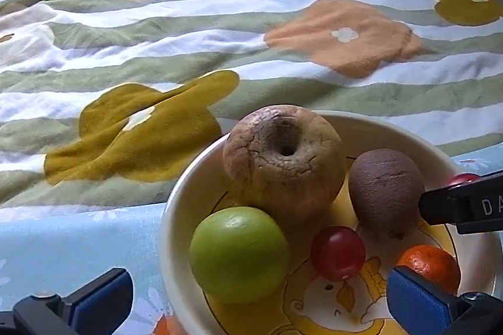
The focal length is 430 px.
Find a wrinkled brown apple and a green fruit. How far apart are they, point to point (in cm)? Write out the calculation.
Wrinkled brown apple: at (283, 156), depth ≈ 24.1 cm
Green fruit: at (238, 250), depth ≈ 21.1 cm
Difference across the image ≈ 5.3 cm
Depth difference = 24.1 - 21.1 = 3.0 cm
Distance = √(difference across the image² + depth difference²) = √(5.3² + 3.0²) = 6.1 cm
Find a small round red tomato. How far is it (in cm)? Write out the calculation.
Location: (338, 250)
Opposite edges: (310, 253), (365, 253)
Span in the image = 365 - 310 = 55 px
Actual span ≈ 3.1 cm
Depth = focal length × actual span / span in the image = 430 × 3.1 / 55 = 24.2 cm
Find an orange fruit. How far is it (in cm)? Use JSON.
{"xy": [438, 266], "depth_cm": 21.7}
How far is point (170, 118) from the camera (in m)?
0.586
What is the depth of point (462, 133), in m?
0.587
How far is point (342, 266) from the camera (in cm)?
23.3
